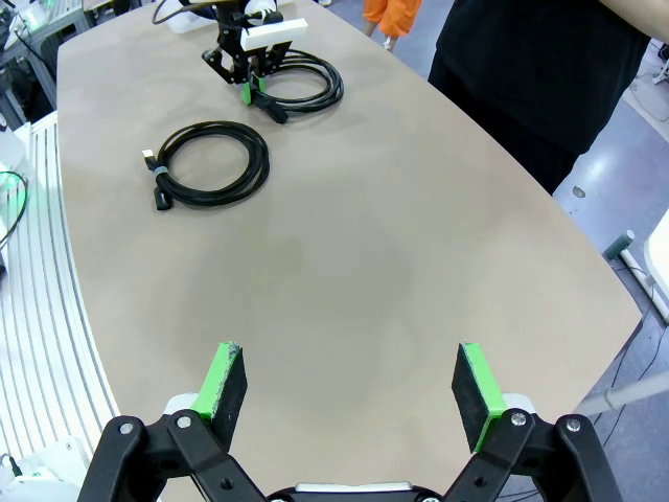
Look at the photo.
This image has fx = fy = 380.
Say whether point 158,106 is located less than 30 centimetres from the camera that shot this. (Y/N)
N
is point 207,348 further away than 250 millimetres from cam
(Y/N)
Y
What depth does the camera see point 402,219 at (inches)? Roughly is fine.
About 17 inches.
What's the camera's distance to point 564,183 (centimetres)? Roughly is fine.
170 centimetres or so.
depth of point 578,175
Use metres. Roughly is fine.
I'd say 1.74 metres.
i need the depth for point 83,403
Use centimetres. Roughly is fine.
It's 44 centimetres away.
